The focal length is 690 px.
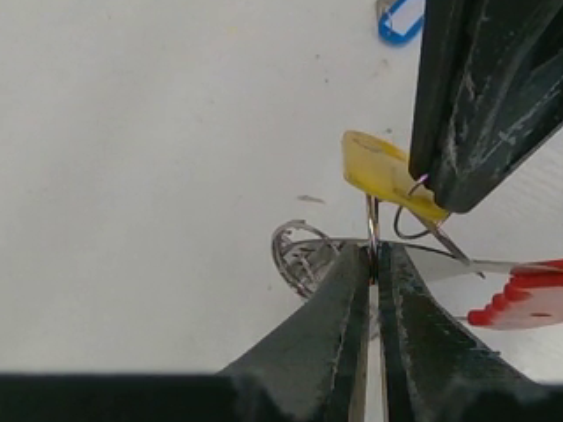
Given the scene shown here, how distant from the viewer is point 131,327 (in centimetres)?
37.4

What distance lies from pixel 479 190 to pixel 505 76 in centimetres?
3.0

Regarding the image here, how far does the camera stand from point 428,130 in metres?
0.118

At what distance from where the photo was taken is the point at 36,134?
0.418 m

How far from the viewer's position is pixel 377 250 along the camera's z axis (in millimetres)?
138

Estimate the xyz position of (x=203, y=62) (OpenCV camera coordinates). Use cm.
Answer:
(-4.5, -8.7, 40.9)

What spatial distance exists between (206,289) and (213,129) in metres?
0.090

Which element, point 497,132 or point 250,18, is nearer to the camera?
point 497,132

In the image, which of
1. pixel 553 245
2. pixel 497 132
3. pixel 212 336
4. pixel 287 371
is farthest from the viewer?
pixel 212 336

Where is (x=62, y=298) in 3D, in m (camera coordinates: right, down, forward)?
(-0.114, 0.046, 0.387)

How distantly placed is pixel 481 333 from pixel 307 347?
267 millimetres

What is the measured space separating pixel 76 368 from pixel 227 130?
14.7 centimetres

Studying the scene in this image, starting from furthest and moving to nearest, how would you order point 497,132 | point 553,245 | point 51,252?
point 51,252 > point 553,245 > point 497,132

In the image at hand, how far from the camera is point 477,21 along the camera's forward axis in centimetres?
9.7

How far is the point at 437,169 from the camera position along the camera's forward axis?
0.122m

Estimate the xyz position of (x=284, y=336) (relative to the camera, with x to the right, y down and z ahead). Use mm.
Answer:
(1, 17, 95)

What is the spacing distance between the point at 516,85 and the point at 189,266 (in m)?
0.291

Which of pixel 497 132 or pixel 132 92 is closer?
pixel 497 132

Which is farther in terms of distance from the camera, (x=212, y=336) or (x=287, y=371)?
(x=212, y=336)

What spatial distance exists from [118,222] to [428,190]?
0.283m

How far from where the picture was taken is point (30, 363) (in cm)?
38.1

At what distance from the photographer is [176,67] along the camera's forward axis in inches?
16.20

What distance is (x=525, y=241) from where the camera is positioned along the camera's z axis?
0.343 m
